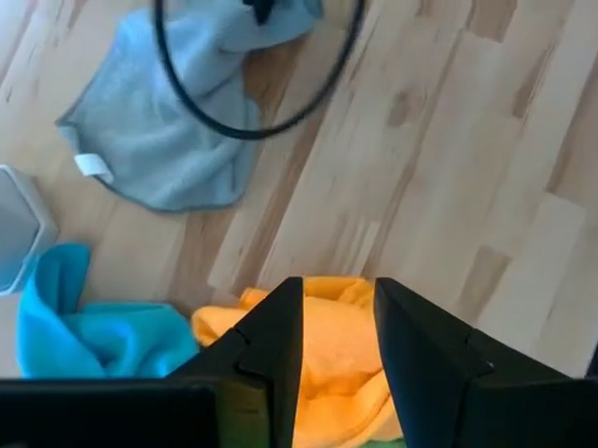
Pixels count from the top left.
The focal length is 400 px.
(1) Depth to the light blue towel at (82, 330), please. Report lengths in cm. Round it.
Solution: Its depth is about 35cm.
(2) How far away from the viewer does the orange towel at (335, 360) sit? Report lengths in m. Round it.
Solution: I'd estimate 0.33m.
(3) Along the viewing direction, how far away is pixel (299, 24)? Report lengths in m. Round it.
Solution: About 0.37m from the camera.
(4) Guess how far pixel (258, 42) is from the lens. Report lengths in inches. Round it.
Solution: Roughly 14in from the viewpoint.
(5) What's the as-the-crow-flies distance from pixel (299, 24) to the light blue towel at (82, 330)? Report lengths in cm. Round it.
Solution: It's about 34cm.
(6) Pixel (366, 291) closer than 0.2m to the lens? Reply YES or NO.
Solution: NO
